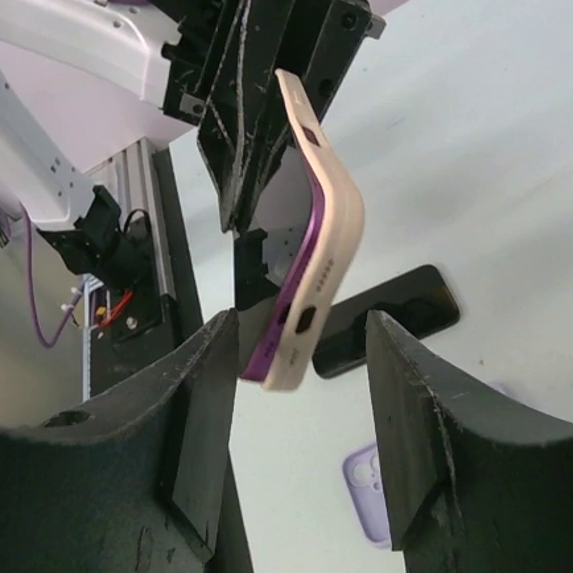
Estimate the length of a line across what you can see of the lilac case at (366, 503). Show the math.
Actual size ≈ 7.1 cm
Opposite edges: (358, 450), (372, 542)
Apparent size = √((372 − 358)² + (542 − 450)²) = 93 px
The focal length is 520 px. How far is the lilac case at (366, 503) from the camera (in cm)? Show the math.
Depth = focal length × actual size ÷ apparent size = 520 × 7.1 ÷ 93 = 39.7 cm
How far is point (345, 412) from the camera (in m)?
0.467
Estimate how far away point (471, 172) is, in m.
0.561
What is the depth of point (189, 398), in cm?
8.7
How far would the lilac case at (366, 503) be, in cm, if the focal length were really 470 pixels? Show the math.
Depth = focal length × actual size ÷ apparent size = 470 × 7.1 ÷ 93 = 35.9 cm
